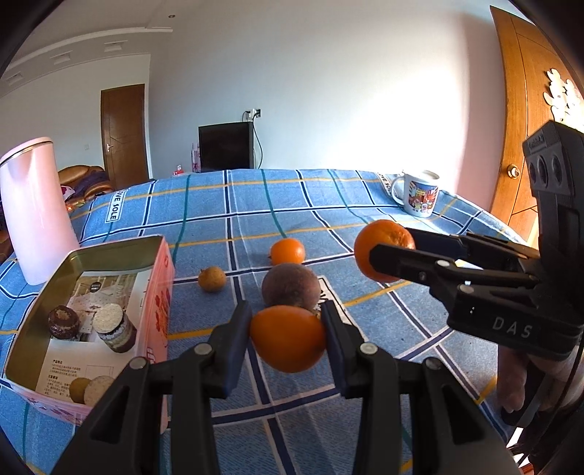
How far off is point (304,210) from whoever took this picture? Estimated at 0.411 m.
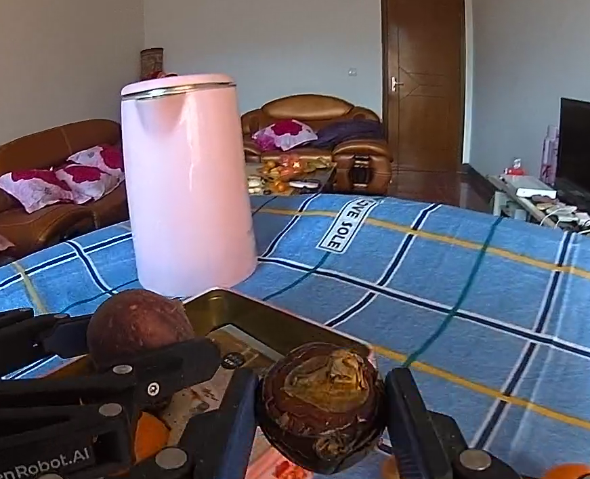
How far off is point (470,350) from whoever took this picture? Estimated at 0.297 m.
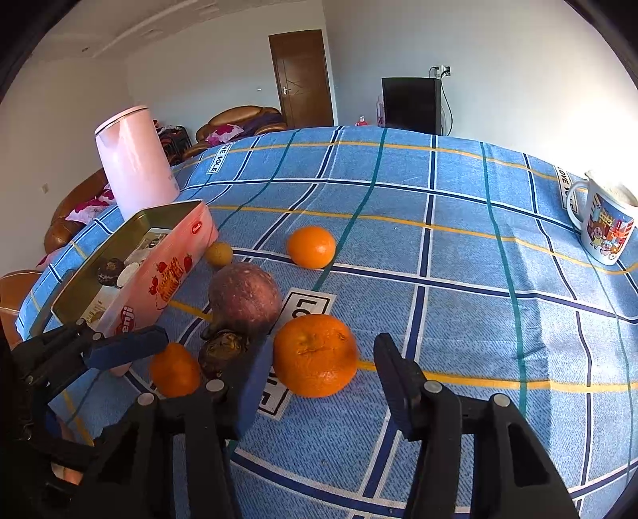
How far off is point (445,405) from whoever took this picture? Estimated at 0.064 m.
